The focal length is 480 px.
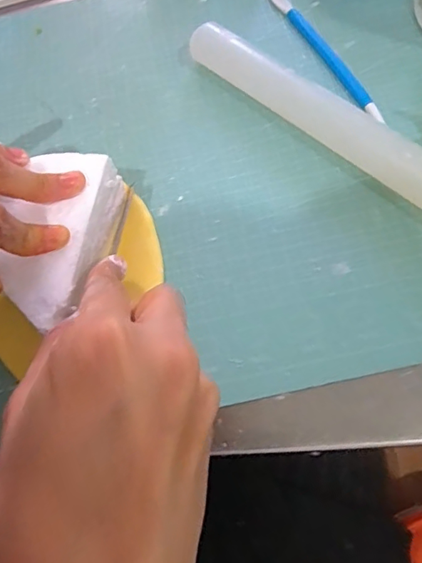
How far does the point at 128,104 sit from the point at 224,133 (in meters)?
0.068

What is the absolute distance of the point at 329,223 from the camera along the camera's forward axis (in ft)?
0.859

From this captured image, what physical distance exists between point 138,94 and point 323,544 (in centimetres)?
29.6

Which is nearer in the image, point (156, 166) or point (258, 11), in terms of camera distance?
point (156, 166)

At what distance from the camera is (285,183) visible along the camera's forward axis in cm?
27.2

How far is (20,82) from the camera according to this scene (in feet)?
1.002

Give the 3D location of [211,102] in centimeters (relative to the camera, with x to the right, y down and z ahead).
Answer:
(0.0, -11.6, 29.3)

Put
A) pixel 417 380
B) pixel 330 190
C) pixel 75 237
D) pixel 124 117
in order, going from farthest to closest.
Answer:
pixel 124 117 > pixel 330 190 > pixel 417 380 > pixel 75 237

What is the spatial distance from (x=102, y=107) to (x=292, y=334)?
184 millimetres

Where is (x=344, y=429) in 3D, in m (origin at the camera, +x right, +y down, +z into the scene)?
(0.060, 0.064, 0.235)

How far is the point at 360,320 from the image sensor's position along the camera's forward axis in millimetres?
246

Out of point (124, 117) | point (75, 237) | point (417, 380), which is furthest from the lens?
point (124, 117)

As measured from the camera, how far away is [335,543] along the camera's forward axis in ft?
1.041

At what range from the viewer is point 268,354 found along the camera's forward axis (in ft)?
0.804

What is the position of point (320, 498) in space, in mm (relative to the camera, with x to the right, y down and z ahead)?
(65, 126, 320)

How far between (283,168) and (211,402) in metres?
0.159

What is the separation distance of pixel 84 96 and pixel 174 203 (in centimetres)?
10.2

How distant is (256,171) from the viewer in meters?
0.276

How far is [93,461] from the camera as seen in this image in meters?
0.137

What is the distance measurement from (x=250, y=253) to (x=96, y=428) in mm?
145

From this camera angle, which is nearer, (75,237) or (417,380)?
(75,237)

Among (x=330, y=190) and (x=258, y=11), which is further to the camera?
(x=258, y=11)

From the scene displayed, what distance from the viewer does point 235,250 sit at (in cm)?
26.2
